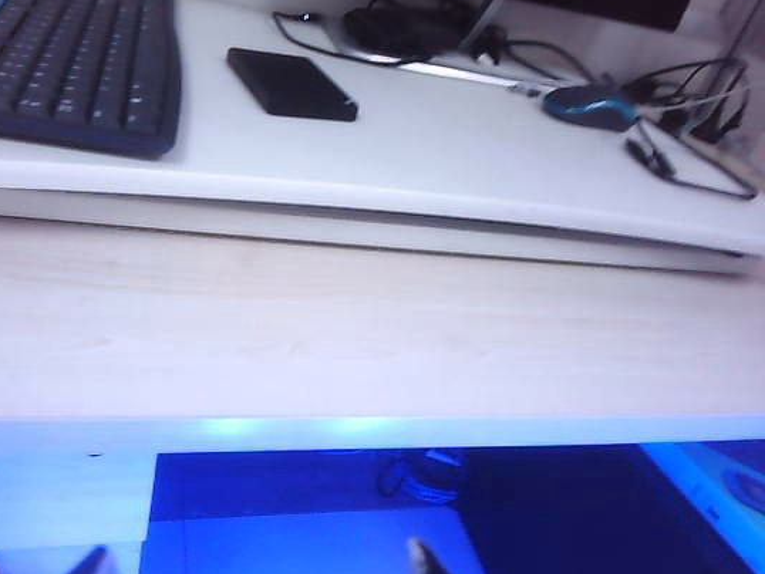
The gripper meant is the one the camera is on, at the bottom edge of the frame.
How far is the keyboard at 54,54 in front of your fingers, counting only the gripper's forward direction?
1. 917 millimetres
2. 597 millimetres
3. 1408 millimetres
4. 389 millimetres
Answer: 4
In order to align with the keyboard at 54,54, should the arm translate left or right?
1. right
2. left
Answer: 2
